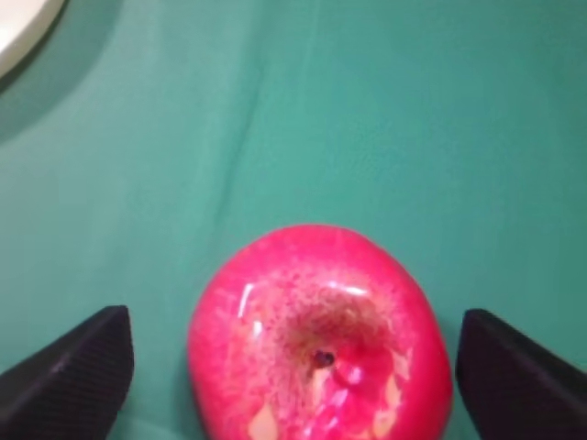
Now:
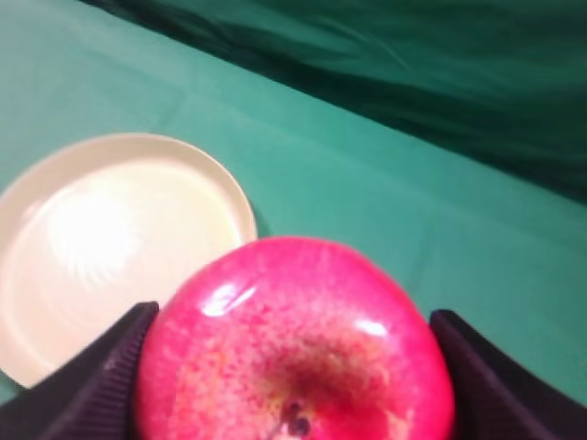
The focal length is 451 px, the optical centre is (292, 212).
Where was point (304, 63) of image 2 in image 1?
out of view
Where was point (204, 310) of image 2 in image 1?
moved
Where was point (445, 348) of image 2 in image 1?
on the gripper
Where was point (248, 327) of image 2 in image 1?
moved
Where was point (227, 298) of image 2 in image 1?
moved
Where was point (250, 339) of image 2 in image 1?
moved
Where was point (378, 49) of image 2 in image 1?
out of view
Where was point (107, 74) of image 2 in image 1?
out of view
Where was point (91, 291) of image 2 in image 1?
out of view
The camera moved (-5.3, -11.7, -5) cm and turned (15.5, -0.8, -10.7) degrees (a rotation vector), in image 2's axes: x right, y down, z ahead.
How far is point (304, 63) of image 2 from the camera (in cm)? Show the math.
Same point in image 1: out of view, so can't triangulate
Estimated depth ~ 40.9 cm
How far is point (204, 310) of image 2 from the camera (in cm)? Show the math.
Same point in image 1: it moved, so can't triangulate
Estimated depth ~ 8.9 cm
